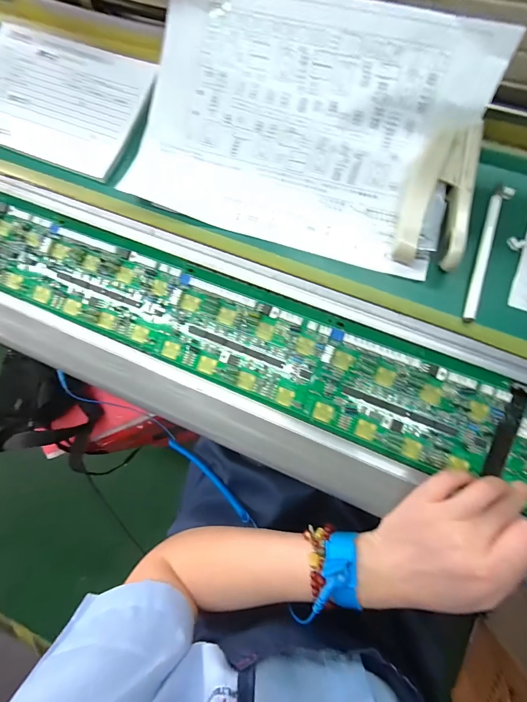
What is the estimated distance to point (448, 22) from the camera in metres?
0.252

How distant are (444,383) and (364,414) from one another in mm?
74

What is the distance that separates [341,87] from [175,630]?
0.466 metres

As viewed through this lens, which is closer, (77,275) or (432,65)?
(432,65)

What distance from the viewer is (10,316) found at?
0.323m

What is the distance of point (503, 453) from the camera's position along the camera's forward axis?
0.267 meters

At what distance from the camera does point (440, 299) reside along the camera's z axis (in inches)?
10.83

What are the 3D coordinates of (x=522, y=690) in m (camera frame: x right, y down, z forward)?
(0.556, 0.730, 0.691)

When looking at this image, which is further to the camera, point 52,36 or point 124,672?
point 52,36

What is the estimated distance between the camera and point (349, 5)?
0.869ft

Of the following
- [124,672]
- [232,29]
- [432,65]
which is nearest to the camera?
[124,672]

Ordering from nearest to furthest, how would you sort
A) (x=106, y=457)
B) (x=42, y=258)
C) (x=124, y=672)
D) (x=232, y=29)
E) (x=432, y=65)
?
1. (x=124, y=672)
2. (x=432, y=65)
3. (x=232, y=29)
4. (x=42, y=258)
5. (x=106, y=457)

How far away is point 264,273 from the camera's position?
299mm

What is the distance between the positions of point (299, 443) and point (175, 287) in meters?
0.190

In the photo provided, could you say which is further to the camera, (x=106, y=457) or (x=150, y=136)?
(x=106, y=457)

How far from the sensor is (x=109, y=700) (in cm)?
17.5

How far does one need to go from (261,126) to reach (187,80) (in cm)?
8.2

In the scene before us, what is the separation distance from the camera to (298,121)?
0.304m

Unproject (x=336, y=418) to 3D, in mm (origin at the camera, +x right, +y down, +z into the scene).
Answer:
(65, 61, 288)

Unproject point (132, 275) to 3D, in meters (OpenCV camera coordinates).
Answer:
(-0.133, -0.077, 0.326)

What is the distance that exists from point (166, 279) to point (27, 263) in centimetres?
15.8

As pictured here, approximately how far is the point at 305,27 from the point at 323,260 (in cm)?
19.7

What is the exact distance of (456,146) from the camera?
262 mm
